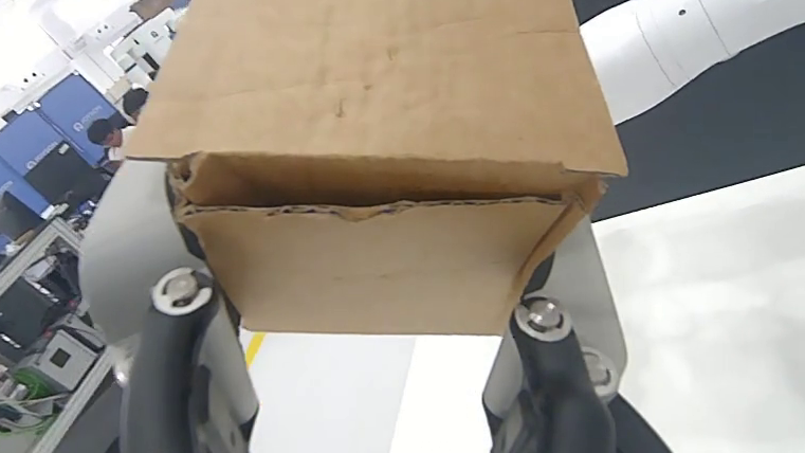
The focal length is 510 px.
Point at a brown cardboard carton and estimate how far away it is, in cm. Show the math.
Position in the image: (379, 120)
Edge pixels: (140, 120), (614, 129)
Size in the image = sqrt((614 - 140)^2 + (129 - 120)^2) = 474 px
Physical size ≈ 8.2 cm
Depth = focal length * physical size / size in the image = 510 * 8.2 / 474 = 8.8 cm
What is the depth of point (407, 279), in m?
0.113
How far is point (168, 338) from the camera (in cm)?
7.8
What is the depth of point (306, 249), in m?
0.099
